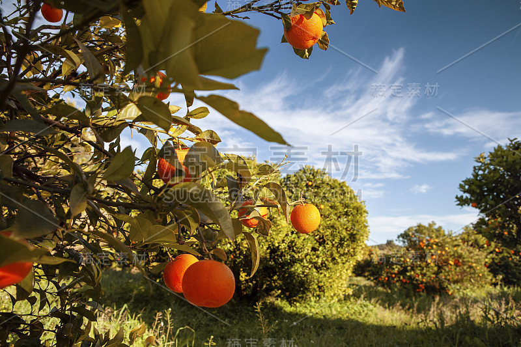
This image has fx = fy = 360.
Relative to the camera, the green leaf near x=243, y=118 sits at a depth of 350 mm.
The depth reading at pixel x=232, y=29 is 345 mm.
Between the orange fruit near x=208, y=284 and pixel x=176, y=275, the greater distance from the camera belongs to pixel x=176, y=275.
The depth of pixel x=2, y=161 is 583 mm.
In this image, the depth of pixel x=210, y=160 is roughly 530 mm.
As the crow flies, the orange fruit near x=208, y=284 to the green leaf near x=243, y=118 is 294 mm.
